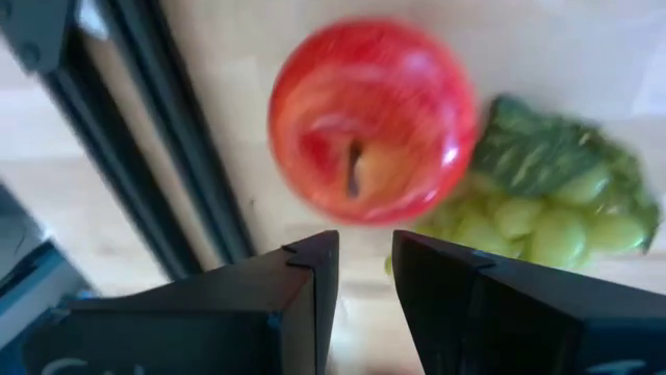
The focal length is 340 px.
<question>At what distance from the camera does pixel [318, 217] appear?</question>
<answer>approximately 22 centimeters</answer>
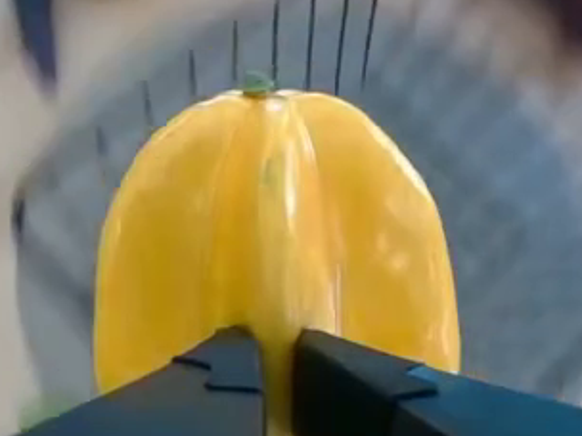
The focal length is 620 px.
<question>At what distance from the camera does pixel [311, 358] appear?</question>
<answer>approximately 9 centimeters</answer>
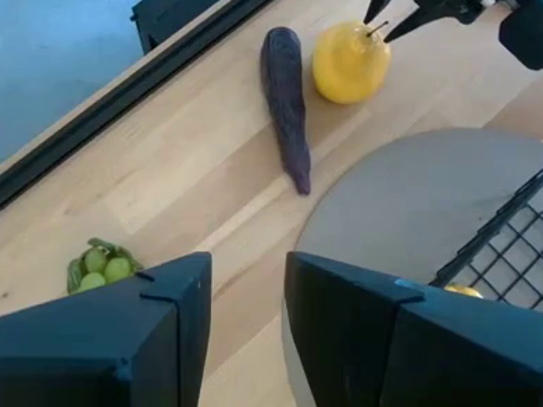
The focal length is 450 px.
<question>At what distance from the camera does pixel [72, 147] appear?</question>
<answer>approximately 41 centimeters</answer>
